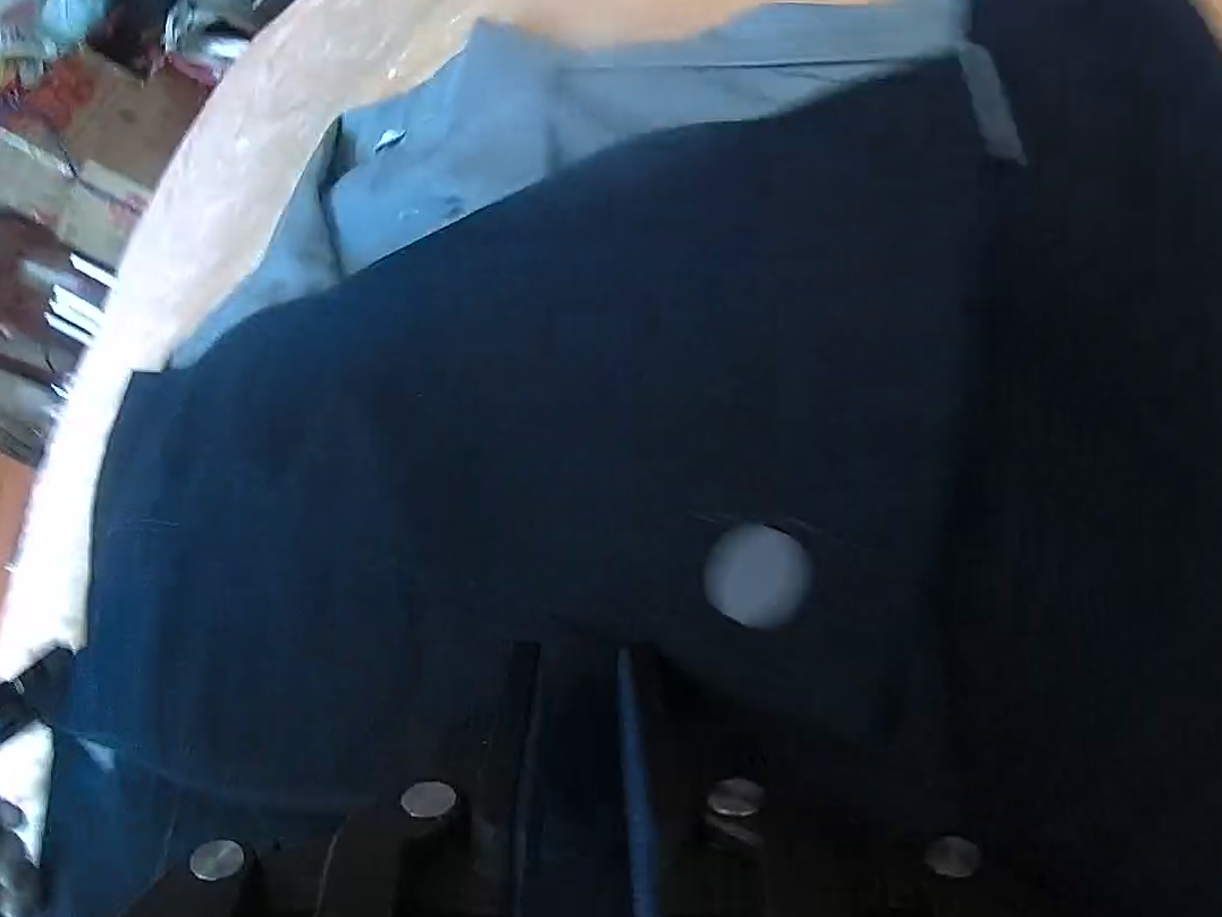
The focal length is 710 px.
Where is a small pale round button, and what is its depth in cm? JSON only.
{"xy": [756, 574], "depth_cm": 12.2}
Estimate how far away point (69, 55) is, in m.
1.148
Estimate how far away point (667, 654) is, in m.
0.125
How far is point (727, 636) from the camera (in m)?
0.121
